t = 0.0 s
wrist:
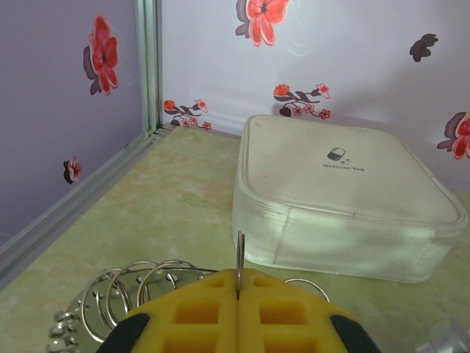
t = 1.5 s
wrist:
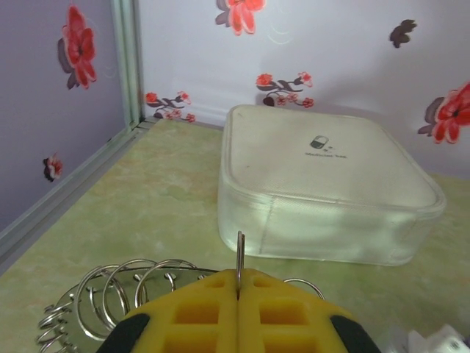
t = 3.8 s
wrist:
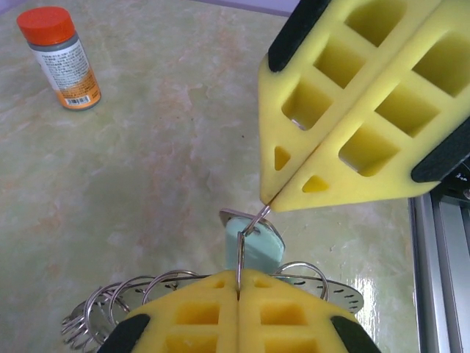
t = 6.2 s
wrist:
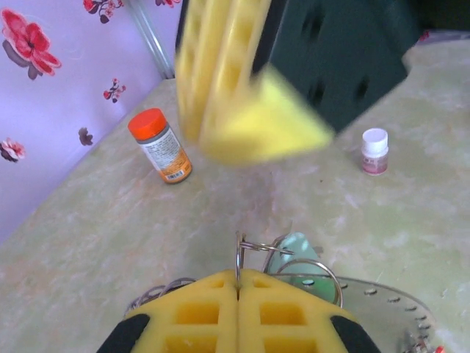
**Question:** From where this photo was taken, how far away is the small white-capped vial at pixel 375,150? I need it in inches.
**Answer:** Around 12.5 in.

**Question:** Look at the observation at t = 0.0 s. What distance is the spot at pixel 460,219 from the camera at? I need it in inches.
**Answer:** Looks like 12.1 in.

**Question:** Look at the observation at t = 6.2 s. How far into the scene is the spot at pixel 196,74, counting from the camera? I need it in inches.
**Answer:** 3.9 in, roughly.

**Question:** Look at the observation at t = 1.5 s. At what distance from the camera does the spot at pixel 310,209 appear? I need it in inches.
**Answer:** Around 11.6 in.

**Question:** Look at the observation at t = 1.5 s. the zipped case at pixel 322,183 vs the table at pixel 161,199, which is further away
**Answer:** Probably the table.

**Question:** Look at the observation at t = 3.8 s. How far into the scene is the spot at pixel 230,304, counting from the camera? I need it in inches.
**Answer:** 2.7 in or so.

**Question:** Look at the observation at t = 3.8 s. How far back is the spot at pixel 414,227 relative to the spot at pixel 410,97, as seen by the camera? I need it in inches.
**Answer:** Estimated 9.3 in.

